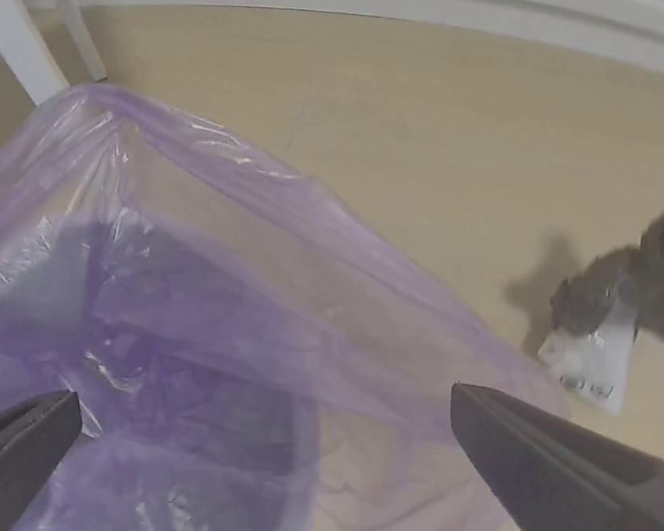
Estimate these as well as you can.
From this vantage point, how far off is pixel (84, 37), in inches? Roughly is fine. 19 in
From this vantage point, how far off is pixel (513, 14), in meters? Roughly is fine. 0.58 m
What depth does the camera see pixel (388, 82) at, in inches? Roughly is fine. 22 in
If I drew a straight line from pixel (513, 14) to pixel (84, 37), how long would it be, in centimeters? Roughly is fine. 71 cm
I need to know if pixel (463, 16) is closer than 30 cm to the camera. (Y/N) N
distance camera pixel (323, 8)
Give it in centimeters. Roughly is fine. 64 cm
